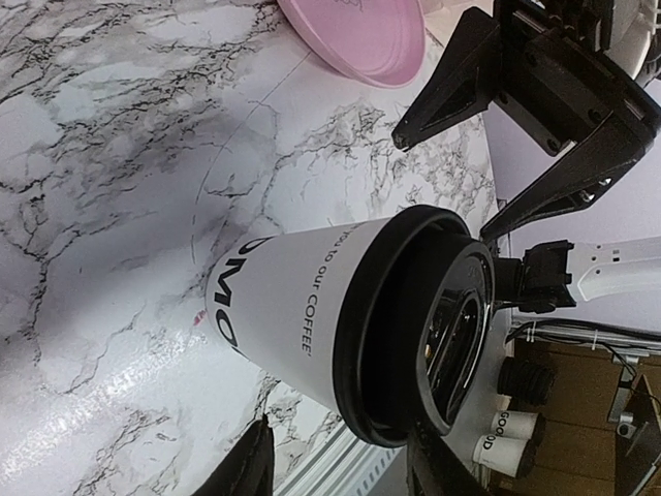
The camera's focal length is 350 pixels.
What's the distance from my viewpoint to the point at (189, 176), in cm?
16 centimetres
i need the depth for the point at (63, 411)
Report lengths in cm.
11 centimetres
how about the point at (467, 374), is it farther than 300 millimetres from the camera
No
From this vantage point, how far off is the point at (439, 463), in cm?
7 centimetres
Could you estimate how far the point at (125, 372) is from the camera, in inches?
6 inches
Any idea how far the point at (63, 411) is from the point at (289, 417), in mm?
147 millimetres
